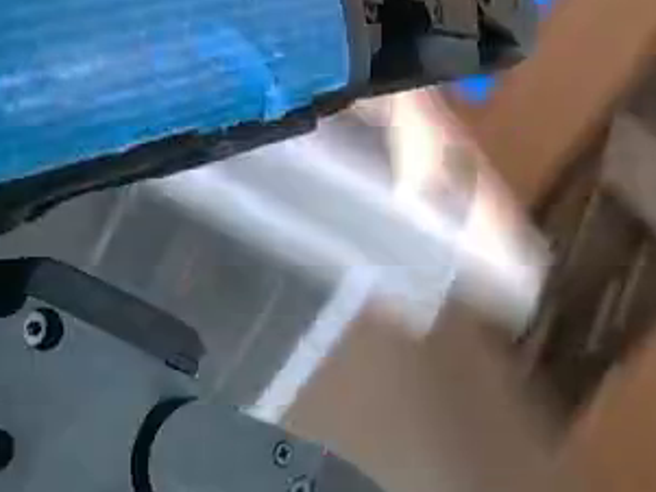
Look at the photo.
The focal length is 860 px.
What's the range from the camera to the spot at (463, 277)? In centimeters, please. In camera coordinates, the spot at (463, 277) has a depth of 119.2 cm.
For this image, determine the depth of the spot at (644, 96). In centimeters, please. The camera is separated from the spot at (644, 96) by 330.7 cm.
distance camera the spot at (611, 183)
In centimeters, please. Seen from the camera, the spot at (611, 183) lies at a depth of 337.1 cm.
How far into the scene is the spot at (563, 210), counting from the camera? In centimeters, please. From where the picture was taken, the spot at (563, 210) is about 348.1 cm away.
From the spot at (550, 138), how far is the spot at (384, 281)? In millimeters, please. The distance of the spot at (550, 138) from the spot at (384, 281) is about 2507 mm.
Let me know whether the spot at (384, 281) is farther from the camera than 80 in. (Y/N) N.
